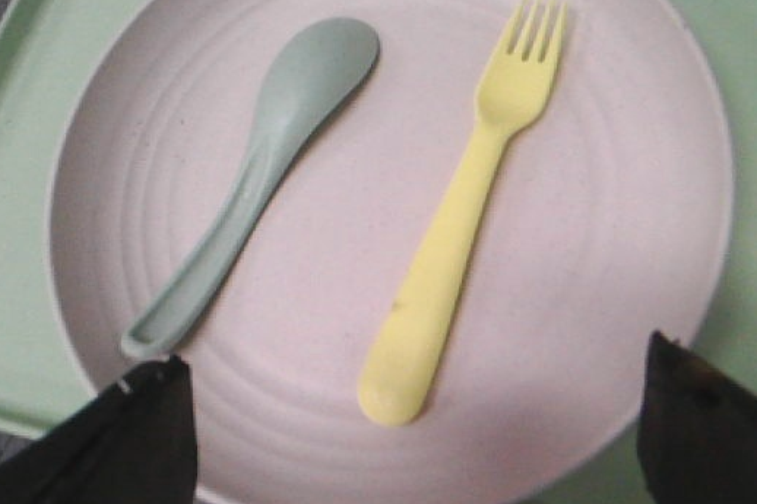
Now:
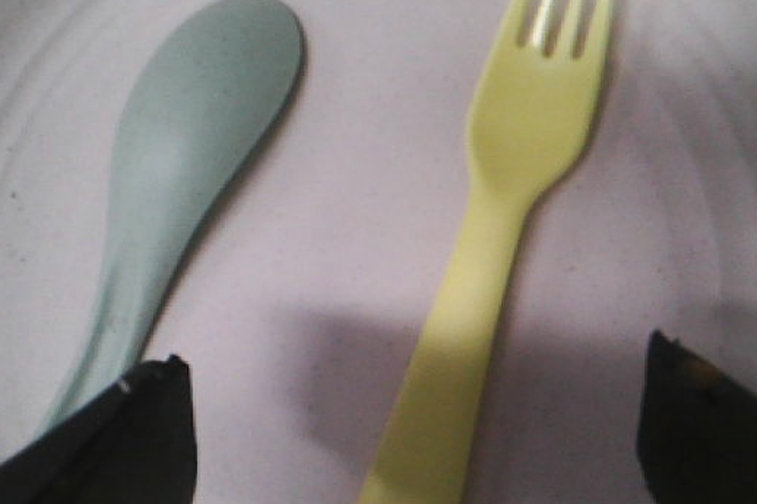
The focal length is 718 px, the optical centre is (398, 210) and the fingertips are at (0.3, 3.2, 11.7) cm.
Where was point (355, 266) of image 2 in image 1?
[401, 171]
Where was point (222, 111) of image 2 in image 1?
[326, 78]
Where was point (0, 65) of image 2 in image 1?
[189, 40]
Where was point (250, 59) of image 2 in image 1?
[347, 49]
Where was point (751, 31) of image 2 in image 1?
[638, 53]
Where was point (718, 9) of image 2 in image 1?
[621, 42]
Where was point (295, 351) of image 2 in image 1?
[360, 217]
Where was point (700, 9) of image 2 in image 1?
[612, 42]
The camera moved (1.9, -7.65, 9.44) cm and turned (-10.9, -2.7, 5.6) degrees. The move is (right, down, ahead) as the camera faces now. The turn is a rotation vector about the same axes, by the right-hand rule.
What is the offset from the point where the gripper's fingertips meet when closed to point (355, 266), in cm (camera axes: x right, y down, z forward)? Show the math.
Same point in image 1: (401, 171)
Lens distortion: small
Corrected for the turn = (401, 171) rotated by (10.9, 2.7, -5.6) degrees = (425, 29)
Parallax in y = 29 − 266 = -237 px
Pixels from centre = 29 − 210 = -181 px
Depth = (focal length × move down − pixels from centre × move ahead) ÷ parallax = (718 × (-7.65) − (-181) × 9.44) ÷ (-237) = (-5492.7 − (-1708.64)) ÷ (-237) = -3784.06 ÷ (-237) = 16.0 cm
Right of the camera = (x − centre x) × depth ÷ focal length = (355 − 398) × 16.0 ÷ 718 = -1.0 cm
Down from the camera = (y − centre y) × depth ÷ focal length = (266 − 210) × 16.0 ÷ 718 = 1.2 cm
Offset = (right, down, depth) − fingertips = (-1.0, 1.2, 16.0) − (0.3, 3.2, 11.7) = (-1.3, -2.0, 4.3) cm
Between the fingers? no
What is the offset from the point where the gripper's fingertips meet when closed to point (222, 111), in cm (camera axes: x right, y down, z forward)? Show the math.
Same point in image 1: (326, 78)
Lens distortion: small
Corrected for the turn = (326, 78) rotated by (10.9, 2.7, -5.6) degrees = (337, -63)
Parallax in y = -63 − 111 = -174 px
Pixels from centre = -63 − 210 = -273 px
Depth = (focal length × move down − pixels from centre × move ahead) ÷ parallax = (718 × (-7.65) − (-273) × 9.44) ÷ (-174) = (-5492.7 − (-2577.12)) ÷ (-174) = -2915.58 ÷ (-174) = 16.8 cm
Right of the camera = (x − centre x) × depth ÷ focal length = (222 − 398) × 16.8 ÷ 718 = -4.1 cm
Down from the camera = (y − centre y) × depth ÷ focal length = (111 − 210) × 16.8 ÷ 718 = -2.3 cm
Offset = (right, down, depth) − fingertips = (-4.1, -2.3, 16.8) − (0.3, 3.2, 11.7) = (-4.4, -5.5, 5.1) cm
Between the fingers? no
